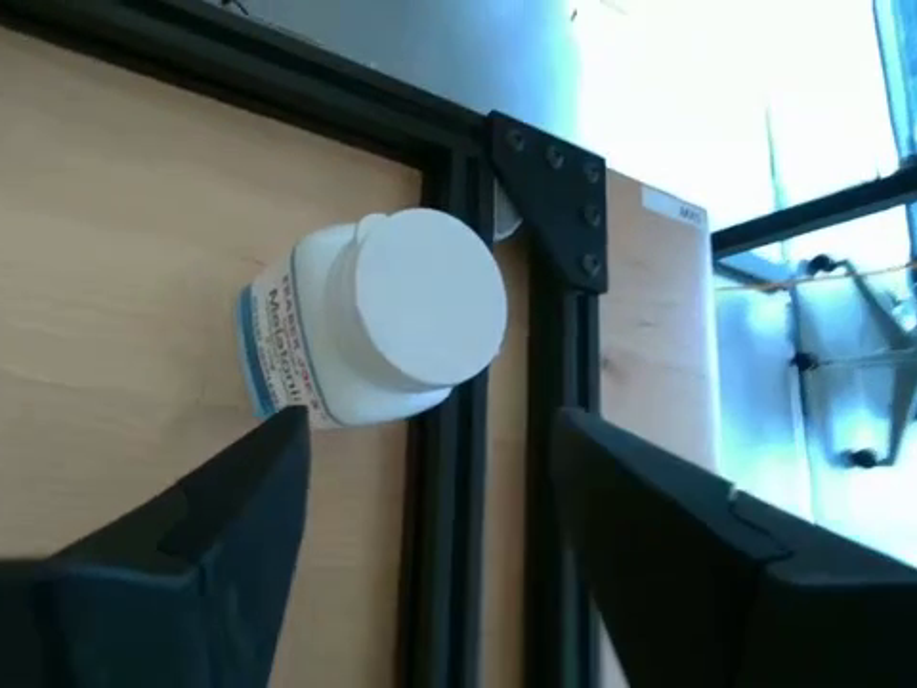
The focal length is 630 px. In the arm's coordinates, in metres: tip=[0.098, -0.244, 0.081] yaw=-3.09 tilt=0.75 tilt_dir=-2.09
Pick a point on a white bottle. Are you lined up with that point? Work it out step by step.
White bottle: at (373, 316)
Spot straight below the gripper: (266, 473)
Error right in the picture ≈ -0.006 m (measured in the arm's xy plane; from this camera angle, the point appears right of the landing spot)
Error up in the picture ≈ 0.028 m
Picture right, in the arm's axes = (cos(yaw), sin(yaw)) = (cos(-3.09), sin(-3.09)) = (-0.999, -0.052)
Picture up, in the arm's axes = (-sin(yaw), cos(yaw)) = (0.052, -0.999)
Move = error right × picture right + error up × picture up = -0.006 × (-0.999, -0.052) + 0.028 × (0.052, -0.999) = (0.007, -0.028) m
New position = tip + move = (0.098, -0.244) + (0.007, -0.028) = (0.105, -0.272) m
Distance to move = √(0.007² + (-0.028)²) = 0.029 m
Lined up (within 0.02 m)? 0.029 ≥ 0.02, so no
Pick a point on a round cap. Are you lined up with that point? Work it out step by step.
Round cap: at (428, 278)
Spot straight below the gripper: (266, 473)
Error right in the picture ≈ 0.008 m
Error up in the picture ≈ 0.038 m
Picture right, in the arm's axes = (cos(yaw), sin(yaw)) = (cos(-3.09), sin(-3.09)) = (-0.999, -0.052)
Picture up, in the arm's axes = (-sin(yaw), cos(yaw)) = (0.052, -0.999)
Move = error right × picture right + error up × picture up = 0.008 × (-0.999, -0.052) + 0.038 × (0.052, -0.999) = (-0.006, -0.038) m
New position = tip + move = (0.098, -0.244) + (-0.006, -0.038) = (0.092, -0.282) m
Distance to move = √((-0.006)² + (-0.038)²) = 0.038 m
Lined up (within 0.02 m)? 0.038 ≥ 0.02, so no
